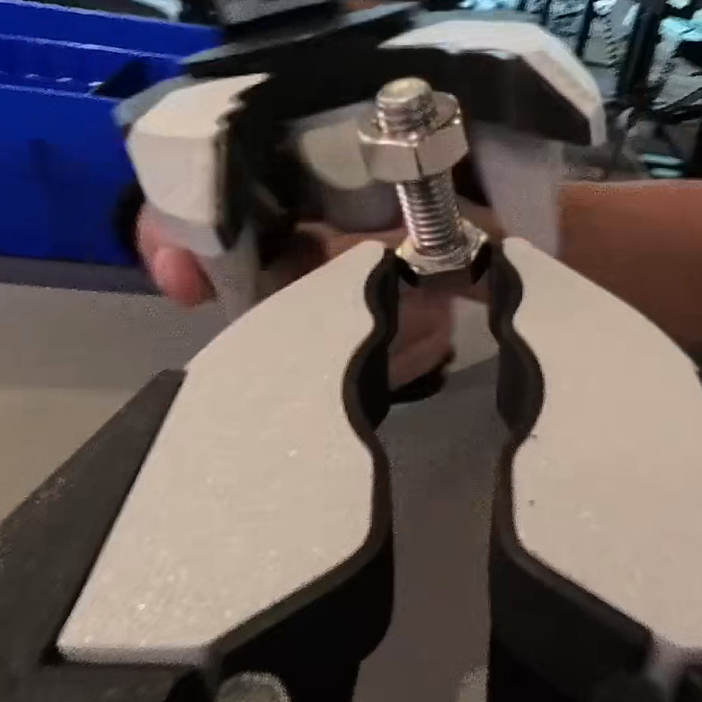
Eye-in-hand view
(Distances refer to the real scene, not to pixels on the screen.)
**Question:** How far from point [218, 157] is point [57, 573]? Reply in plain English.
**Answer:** Just about 74 millimetres.

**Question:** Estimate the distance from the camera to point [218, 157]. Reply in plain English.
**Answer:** Depth: 125 millimetres.

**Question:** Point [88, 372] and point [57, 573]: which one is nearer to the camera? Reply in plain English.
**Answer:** It's point [57, 573].

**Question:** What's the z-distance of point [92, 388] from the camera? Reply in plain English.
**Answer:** The camera is 350 millimetres from point [92, 388].

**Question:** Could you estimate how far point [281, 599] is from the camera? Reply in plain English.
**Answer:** It's roughly 70 millimetres from the lens.

